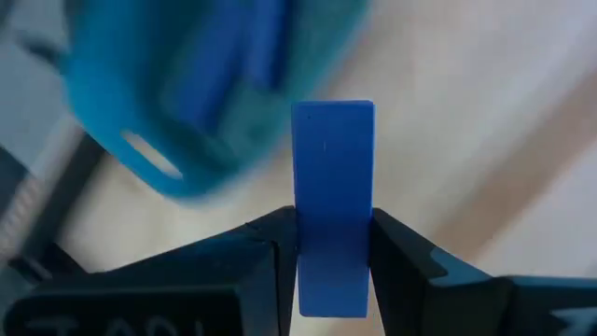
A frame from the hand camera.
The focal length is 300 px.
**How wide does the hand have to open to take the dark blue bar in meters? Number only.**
0.024

